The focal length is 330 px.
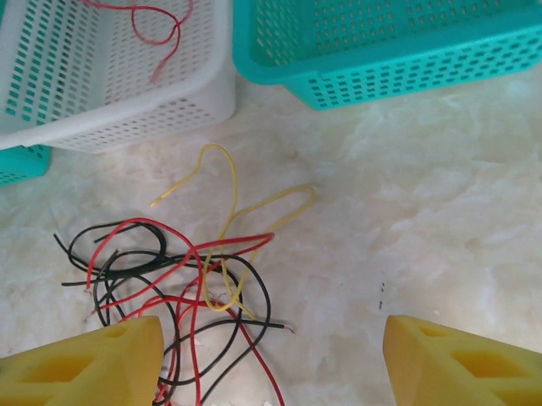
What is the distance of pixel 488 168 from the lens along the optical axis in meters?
0.263

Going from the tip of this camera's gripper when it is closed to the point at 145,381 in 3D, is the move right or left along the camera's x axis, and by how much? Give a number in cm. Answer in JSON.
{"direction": "left", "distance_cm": 3.2}

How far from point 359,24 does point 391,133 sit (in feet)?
0.416

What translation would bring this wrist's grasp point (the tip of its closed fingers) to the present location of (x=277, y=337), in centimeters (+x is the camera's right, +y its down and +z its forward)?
(0.4, 7.3, 18.4)

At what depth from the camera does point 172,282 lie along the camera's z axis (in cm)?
32.3

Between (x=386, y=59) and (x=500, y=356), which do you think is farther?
(x=386, y=59)

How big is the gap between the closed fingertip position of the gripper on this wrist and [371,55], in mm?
181

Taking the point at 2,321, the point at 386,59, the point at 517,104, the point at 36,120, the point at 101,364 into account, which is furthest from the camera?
the point at 2,321

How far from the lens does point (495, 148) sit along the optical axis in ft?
0.870

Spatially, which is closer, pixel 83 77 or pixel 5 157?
pixel 5 157

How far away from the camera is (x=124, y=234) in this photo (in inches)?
14.11

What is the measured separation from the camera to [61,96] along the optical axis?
1.266 feet

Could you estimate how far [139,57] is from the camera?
42.2 cm

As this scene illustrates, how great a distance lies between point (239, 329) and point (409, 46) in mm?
248

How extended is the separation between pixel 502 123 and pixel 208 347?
0.311 meters

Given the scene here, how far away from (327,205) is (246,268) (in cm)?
9.2

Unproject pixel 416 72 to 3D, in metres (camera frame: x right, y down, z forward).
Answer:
(0.106, -0.099, 0.243)

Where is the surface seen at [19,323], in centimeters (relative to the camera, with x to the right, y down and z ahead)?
(-28.1, 13.1, 36.9)

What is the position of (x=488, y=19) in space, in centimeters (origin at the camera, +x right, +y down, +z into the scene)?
(12.3, -10.6, 18.7)

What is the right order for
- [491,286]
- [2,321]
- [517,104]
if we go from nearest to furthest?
[491,286], [517,104], [2,321]

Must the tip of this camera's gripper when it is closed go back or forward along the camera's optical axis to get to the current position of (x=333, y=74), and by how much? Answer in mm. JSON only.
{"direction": "forward", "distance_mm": 119}

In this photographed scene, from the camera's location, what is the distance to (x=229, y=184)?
335 mm

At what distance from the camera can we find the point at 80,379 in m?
0.060

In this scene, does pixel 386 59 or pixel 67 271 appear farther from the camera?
pixel 67 271

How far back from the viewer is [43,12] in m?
0.390

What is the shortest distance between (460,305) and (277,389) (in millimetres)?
152

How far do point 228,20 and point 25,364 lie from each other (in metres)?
0.258
